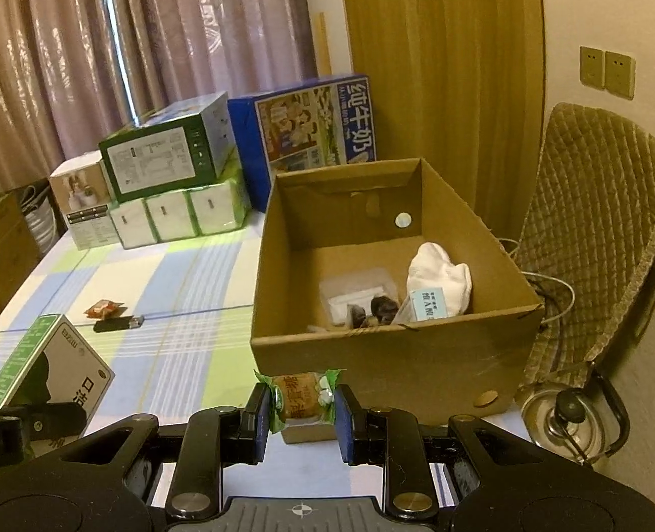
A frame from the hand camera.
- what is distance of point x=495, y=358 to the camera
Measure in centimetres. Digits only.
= 27
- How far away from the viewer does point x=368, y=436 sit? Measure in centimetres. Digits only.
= 9
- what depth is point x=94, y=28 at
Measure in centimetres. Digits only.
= 117
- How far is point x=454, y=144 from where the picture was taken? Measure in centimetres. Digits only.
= 86
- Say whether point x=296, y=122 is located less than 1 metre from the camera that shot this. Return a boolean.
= True
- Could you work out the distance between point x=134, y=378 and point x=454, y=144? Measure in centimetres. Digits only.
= 83
